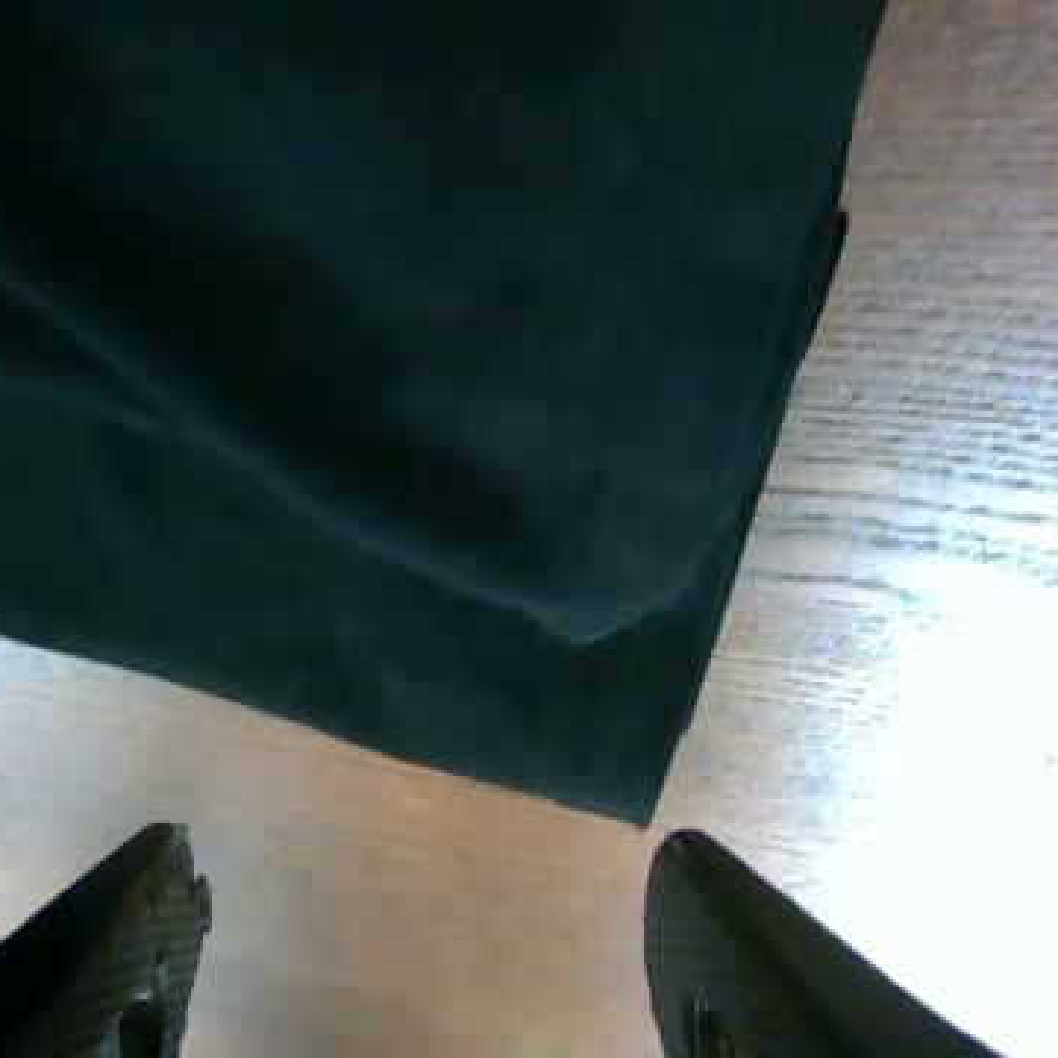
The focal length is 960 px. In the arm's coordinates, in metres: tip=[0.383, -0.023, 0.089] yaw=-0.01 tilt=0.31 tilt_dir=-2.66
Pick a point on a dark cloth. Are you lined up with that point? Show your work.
Dark cloth: at (204, 333)
Going straight down, the gripper lands at: (568, 444)
Offset right in the image ≈ -0.072 m
Offset up in the image ≈ 0.012 m
Image right, in the arm's axes = (cos(yaw), sin(yaw)) = (cos(-0.01), sin(-0.01)) = (1.000, -0.010)
Image up, in the arm's axes = (-sin(yaw), cos(yaw)) = (0.010, 1.000)
Move = offset right × image right + offset up × image up = -0.072 × (1.000, -0.010) + 0.012 × (0.010, 1.000) = (-0.072, 0.013) m
Target = tip + move = (0.383, -0.023) + (-0.072, 0.013) = (0.311, -0.010) m
Length of the move = √((-0.072)² + 0.013²) = 0.073 m
Lined up (within 0.02 m)? 0.073 ≥ 0.02, so no
